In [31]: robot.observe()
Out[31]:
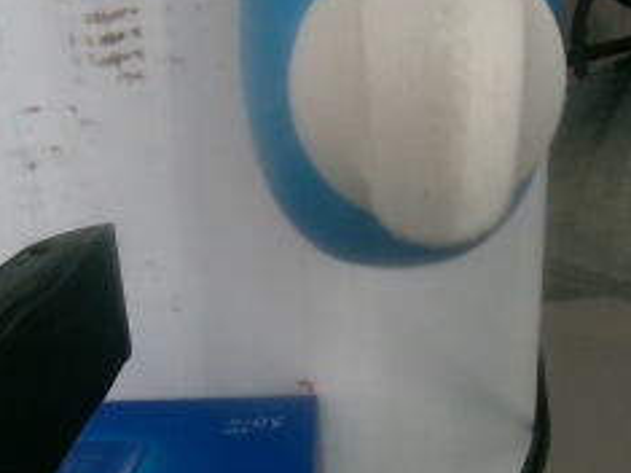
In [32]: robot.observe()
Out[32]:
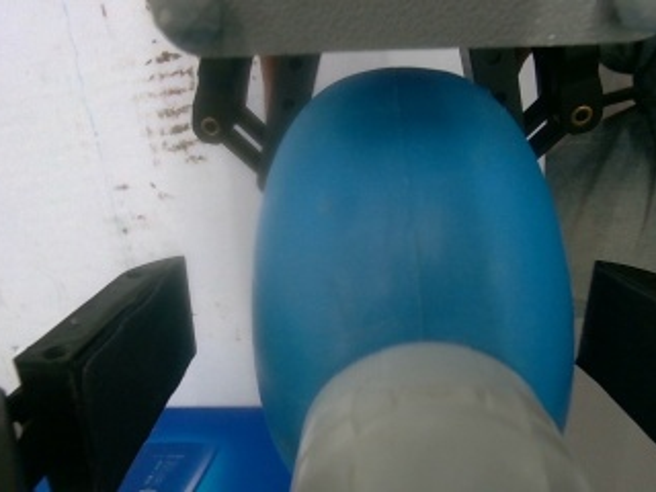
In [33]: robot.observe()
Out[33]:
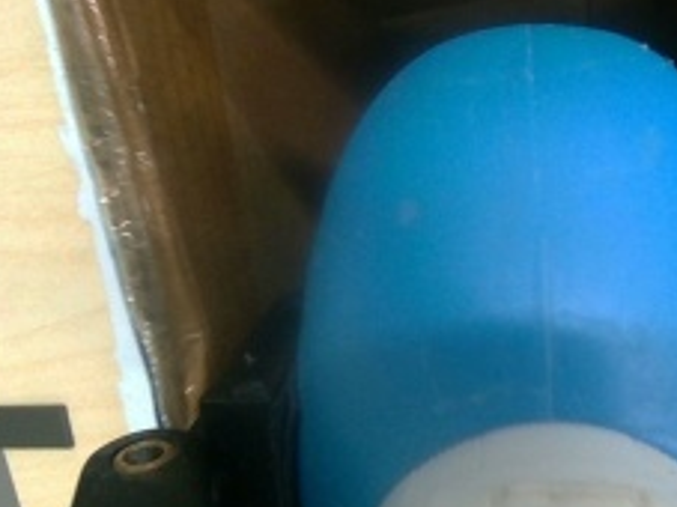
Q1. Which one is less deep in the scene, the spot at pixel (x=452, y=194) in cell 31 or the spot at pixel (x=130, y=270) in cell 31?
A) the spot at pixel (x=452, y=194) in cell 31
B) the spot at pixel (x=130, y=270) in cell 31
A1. A

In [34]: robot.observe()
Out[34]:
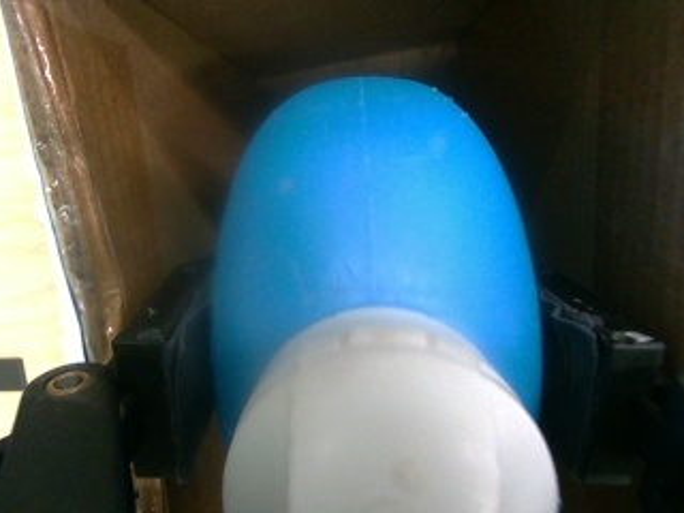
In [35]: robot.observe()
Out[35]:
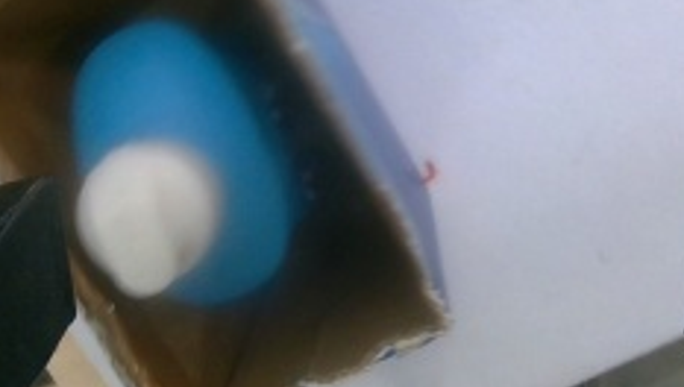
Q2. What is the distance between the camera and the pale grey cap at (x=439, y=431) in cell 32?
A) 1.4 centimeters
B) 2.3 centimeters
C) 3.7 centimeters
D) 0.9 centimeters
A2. C

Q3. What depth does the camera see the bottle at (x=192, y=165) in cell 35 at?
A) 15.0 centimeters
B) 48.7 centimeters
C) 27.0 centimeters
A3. A

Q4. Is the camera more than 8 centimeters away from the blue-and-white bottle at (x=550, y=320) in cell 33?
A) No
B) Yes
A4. A

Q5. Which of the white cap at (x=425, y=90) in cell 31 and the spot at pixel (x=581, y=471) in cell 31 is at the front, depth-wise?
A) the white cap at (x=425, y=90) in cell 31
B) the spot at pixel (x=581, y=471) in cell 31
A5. A

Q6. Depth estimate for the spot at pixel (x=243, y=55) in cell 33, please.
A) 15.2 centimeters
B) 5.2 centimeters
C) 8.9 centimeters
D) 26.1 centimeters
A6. C

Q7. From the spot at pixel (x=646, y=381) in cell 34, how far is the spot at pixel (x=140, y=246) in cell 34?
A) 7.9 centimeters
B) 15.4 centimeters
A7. A

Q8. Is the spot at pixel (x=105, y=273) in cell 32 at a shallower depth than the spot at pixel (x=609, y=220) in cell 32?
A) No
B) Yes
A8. B

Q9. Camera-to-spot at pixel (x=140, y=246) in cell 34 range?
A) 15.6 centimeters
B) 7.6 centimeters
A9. B

